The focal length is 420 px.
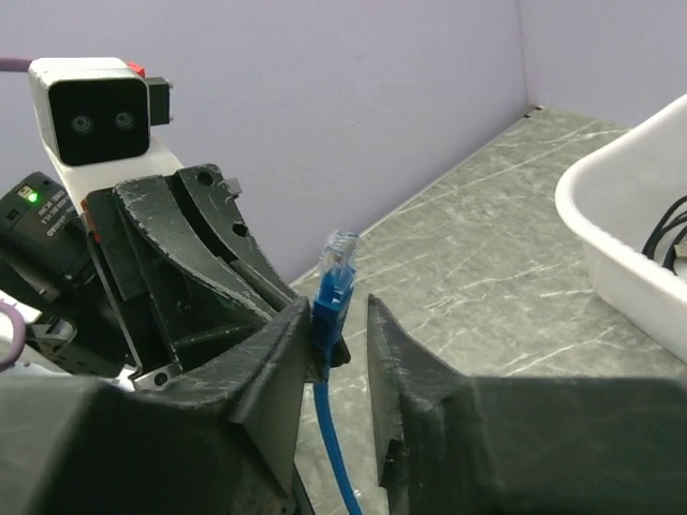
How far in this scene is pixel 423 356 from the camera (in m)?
0.092

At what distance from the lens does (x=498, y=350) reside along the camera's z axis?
499mm

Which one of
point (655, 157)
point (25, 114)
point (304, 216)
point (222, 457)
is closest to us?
point (222, 457)

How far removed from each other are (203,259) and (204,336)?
0.035 metres

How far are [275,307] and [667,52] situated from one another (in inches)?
26.42

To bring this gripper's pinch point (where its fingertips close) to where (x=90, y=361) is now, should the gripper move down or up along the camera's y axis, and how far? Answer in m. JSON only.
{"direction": "down", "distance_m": 0.052}

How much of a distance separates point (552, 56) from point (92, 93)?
0.775 m

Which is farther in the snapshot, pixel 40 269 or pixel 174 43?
pixel 174 43

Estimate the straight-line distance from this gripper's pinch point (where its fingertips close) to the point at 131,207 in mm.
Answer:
102

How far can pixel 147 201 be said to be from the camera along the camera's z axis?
0.185m

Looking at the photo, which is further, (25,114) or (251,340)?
(25,114)

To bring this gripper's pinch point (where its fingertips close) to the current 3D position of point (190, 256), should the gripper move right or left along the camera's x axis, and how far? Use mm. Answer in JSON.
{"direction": "left", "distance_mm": 62}

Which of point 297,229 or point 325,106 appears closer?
point 325,106

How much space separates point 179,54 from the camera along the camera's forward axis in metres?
0.549

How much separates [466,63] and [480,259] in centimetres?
37.5

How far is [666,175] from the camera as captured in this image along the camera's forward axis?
1.591 ft

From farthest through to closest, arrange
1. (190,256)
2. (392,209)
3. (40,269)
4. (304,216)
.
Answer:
(392,209) → (304,216) → (40,269) → (190,256)

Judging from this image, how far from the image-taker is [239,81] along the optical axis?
59.7cm

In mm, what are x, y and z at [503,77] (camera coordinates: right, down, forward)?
(290, -338, 799)

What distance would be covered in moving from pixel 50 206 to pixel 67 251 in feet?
0.088

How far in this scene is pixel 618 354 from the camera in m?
0.441

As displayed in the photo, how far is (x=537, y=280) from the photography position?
545 millimetres

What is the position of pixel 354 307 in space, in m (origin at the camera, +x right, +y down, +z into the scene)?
(0.005, 0.079, 0.641)

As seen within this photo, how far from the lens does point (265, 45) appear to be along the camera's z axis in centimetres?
59.2

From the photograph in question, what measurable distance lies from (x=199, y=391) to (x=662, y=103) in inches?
29.98

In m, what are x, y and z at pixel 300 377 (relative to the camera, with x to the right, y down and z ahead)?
(-0.015, 0.035, 0.122)

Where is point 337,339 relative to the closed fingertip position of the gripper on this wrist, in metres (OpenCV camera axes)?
(0.000, 0.011, -0.001)
